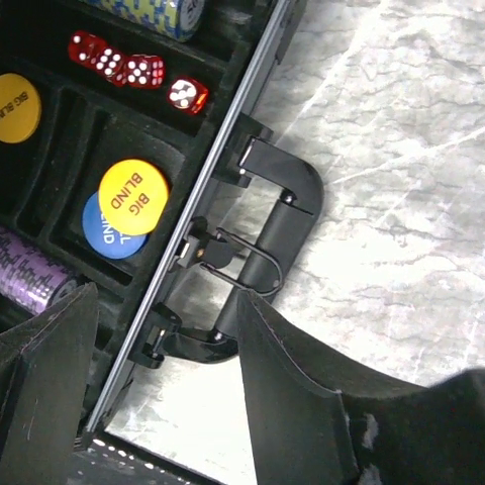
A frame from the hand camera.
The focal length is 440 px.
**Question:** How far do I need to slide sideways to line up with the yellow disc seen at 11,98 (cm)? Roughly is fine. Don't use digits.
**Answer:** Eleven centimetres to the left.

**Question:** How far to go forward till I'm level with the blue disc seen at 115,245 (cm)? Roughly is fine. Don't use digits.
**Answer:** Ten centimetres.

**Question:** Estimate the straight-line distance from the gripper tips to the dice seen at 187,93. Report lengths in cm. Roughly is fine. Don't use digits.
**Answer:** Fifteen centimetres.

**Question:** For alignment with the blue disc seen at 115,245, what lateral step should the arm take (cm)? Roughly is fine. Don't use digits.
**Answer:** Four centimetres to the left.

